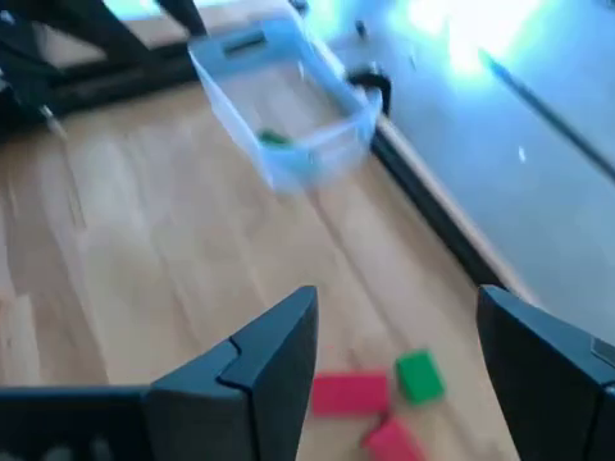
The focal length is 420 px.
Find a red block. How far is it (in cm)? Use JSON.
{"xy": [350, 395], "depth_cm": 33.1}
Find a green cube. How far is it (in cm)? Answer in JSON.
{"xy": [415, 369], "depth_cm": 33.6}
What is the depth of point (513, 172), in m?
1.700
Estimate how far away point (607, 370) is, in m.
0.063
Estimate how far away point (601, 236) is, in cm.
155.4
